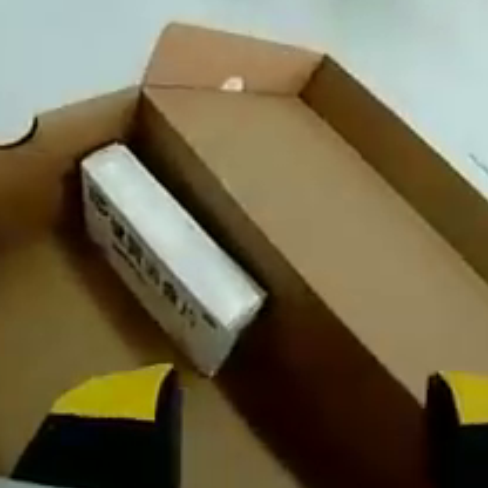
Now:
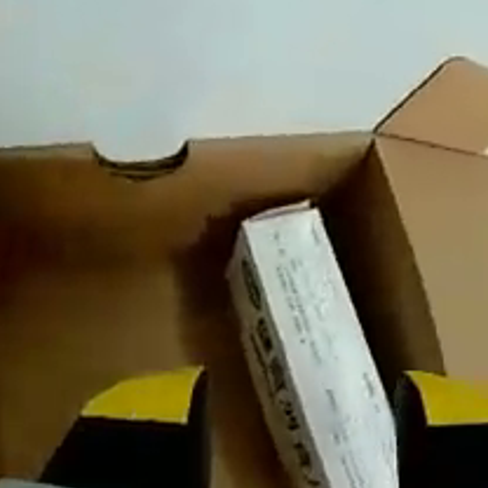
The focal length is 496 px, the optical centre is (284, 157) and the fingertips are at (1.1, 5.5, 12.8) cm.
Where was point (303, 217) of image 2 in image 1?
[118, 151]
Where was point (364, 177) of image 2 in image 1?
[145, 117]
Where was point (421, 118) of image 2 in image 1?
[168, 70]
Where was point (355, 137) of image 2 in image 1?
[131, 91]
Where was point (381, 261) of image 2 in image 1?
[185, 174]
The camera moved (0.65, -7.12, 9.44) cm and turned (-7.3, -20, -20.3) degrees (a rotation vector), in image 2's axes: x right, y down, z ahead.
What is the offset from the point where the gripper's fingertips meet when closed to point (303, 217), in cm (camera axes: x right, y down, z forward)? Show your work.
Same point in image 1: (118, 151)
Lens distortion: small
Corrected for the turn = (118, 151) rotated by (7.3, 20, 20.3) degrees = (315, 64)
Shift in y = 64 - 217 = -153 px
Pixels from centre = 64 - 157 = -93 px
Depth = (focal length · move down - pixels from centre · move ahead) / shift = (496 · (-7.12) - (-93) · 9.44) / (-153) = (-3531.52 - (-877.92)) / (-153) = -2653.6 / (-153) = 17.3 cm
Right of the camera = (x - centre x) · depth / focal length = (303 - 284) · 17.3 / 496 = 0.7 cm
Down from the camera = (y - centre y) · depth / focal length = (217 - 157) · 17.3 / 496 = 2.1 cm
Offset = (right, down, depth) - fingertips = (0.7, 2.1, 17.3) - (1.1, 5.5, 12.8) = (-0.4, -3.4, 4.5) cm
Between the fingers? no
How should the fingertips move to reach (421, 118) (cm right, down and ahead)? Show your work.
Same point in image 1: (168, 70)
Lens distortion: small
Corrected for the turn = (168, 70) rotated by (7.3, 20, 20.3) degrees = (389, 0)
Shift in y = 0 - 118 = -118 px
Pixels from centre = 0 - 157 = -157 px
Depth = (focal length · move down - pixels from centre · move ahead) / shift = (496 · (-7.12) - (-157) · 9.44) / (-118) = (-3531.52 - (-1482.08)) / (-118) = -2049.44 / (-118) = 17.4 cm
Right of the camera = (x - centre x) · depth / focal length = (421 - 284) · 17.4 / 496 = 4.8 cm
Down from the camera = (y - centre y) · depth / focal length = (118 - 157) · 17.4 / 496 = -1.4 cm
Offset = (right, down, depth) - fingertips = (4.8, -1.4, 17.4) - (1.1, 5.5, 12.8) = (3.7, -6.9, 4.6) cm
Between the fingers? no
